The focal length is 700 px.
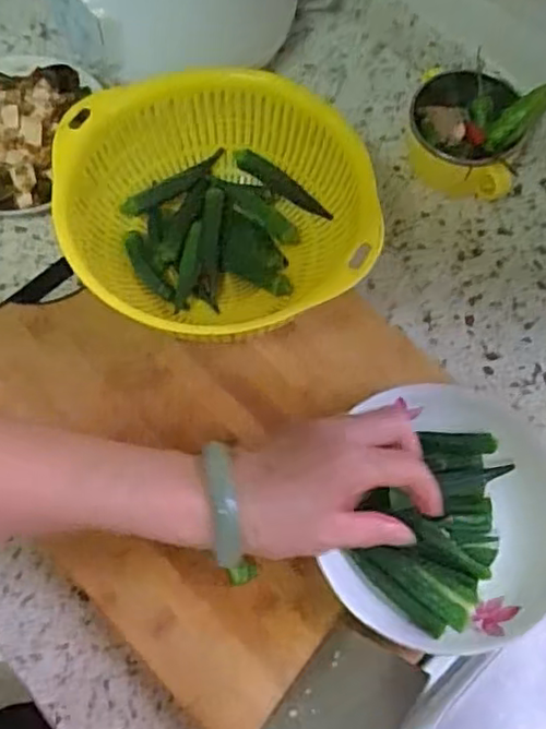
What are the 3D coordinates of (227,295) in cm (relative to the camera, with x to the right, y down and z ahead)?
(-3.4, -5.2, 52.8)

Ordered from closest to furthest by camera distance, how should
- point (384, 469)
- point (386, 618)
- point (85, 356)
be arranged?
point (384, 469) < point (386, 618) < point (85, 356)

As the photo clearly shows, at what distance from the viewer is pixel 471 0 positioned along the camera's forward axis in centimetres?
59.1

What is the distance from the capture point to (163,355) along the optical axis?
0.53 m

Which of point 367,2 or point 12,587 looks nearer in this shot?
point 12,587

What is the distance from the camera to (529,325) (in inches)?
22.12

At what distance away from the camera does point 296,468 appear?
14.44 inches

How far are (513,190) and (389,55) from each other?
18.2 cm

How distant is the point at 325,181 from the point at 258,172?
5.8cm

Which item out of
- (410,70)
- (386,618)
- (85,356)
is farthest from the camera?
(410,70)

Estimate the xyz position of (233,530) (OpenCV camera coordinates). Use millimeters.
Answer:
(-21, 87, 365)

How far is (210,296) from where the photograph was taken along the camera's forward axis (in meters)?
0.53

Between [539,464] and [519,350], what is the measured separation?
0.384 feet

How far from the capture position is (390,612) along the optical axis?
1.405 feet

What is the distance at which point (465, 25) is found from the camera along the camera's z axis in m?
0.60

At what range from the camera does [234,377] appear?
527 millimetres

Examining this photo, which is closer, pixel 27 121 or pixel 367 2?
pixel 27 121

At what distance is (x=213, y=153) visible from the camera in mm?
563

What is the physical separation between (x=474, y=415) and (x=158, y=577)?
0.24 meters

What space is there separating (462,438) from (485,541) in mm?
71

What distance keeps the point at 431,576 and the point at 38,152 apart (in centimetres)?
45.3

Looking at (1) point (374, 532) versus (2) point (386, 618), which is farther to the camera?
(2) point (386, 618)

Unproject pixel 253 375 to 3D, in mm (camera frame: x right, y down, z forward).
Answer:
(-14, 9, 526)
